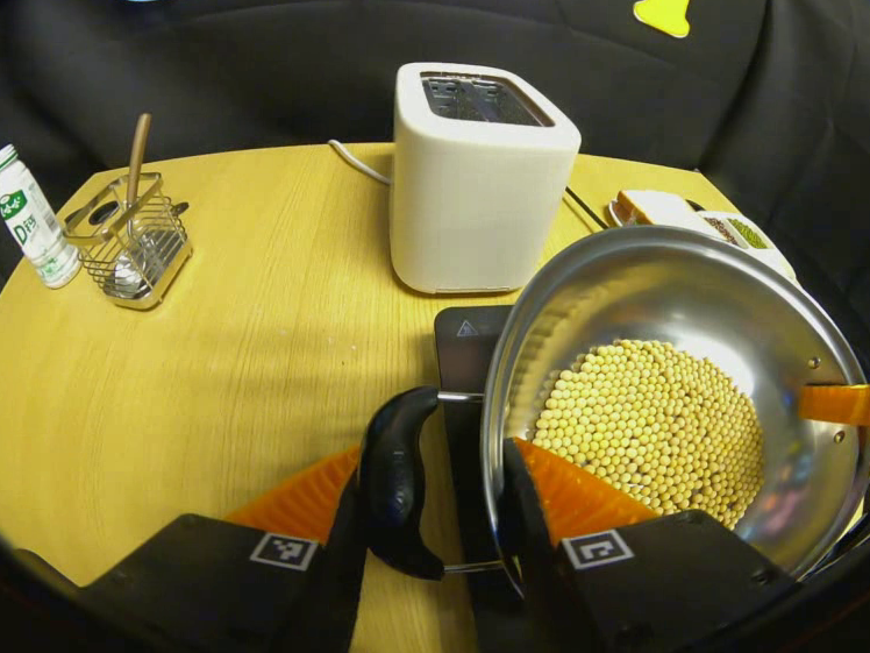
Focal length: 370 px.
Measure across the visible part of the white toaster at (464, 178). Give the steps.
Real size ≈ 11.2 cm
Endpoints: (392, 176), (566, 183)
Size in pixels = √((566 − 392)² + (183 − 176)²) = 174 px
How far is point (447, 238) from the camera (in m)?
0.253
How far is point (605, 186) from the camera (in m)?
0.451
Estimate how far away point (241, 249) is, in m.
0.341
